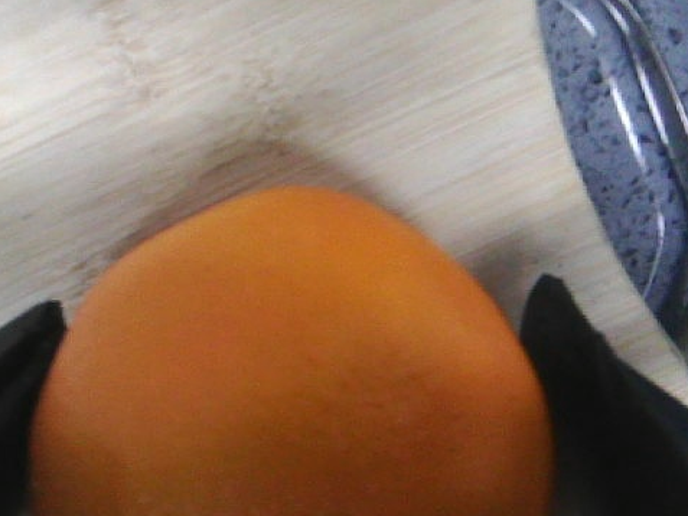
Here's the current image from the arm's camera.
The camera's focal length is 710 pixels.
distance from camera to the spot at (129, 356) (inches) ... 3.4
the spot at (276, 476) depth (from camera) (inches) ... 3.1
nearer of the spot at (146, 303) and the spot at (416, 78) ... spot at (146, 303)
